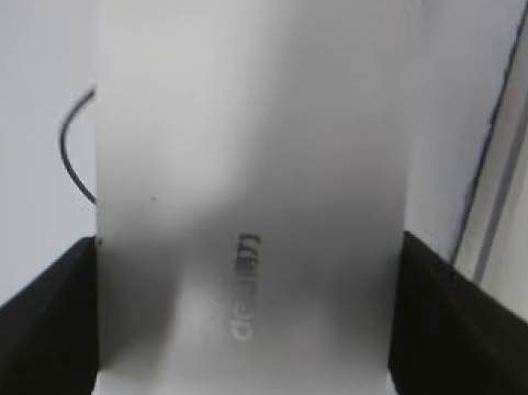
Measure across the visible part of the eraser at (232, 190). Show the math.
True size ~ 6.1 cm
Edges: (96, 187), (403, 196)
Size in pixels = sqrt((403 - 96)**2 + (196 - 187)**2) = 307 px
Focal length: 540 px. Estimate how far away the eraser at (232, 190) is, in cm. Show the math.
Depth = focal length * true size / size in pixels = 540 * 6.1 / 307 = 10.7 cm
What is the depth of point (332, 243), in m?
0.106
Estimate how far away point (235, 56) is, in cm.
10.2
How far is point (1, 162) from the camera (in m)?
0.242
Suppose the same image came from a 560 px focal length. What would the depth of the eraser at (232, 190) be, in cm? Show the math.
Depth = focal length * true size / size in pixels = 560 * 6.1 / 307 = 11.1 cm
